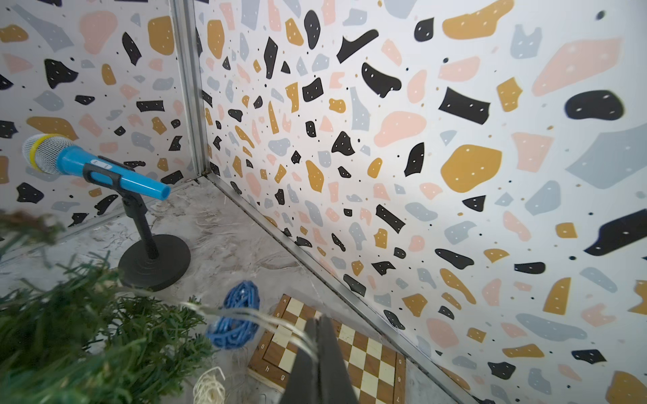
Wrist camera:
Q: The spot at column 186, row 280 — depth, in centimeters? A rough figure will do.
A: 43 cm.
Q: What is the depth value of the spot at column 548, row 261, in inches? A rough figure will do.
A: 11 in.
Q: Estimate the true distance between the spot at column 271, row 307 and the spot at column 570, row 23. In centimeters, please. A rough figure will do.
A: 51 cm.
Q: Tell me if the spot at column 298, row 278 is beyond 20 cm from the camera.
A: Yes.
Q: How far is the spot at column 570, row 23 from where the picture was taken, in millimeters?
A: 199 mm.
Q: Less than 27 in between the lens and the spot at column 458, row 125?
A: Yes.
